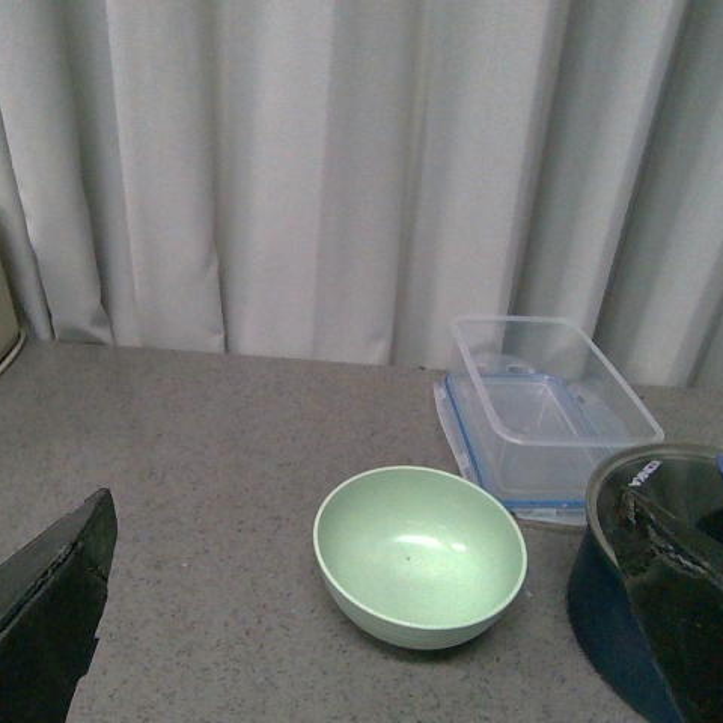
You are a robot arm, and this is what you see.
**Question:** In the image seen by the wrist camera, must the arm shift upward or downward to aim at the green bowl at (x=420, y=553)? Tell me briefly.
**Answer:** I'd say down.

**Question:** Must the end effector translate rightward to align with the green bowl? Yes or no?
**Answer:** yes

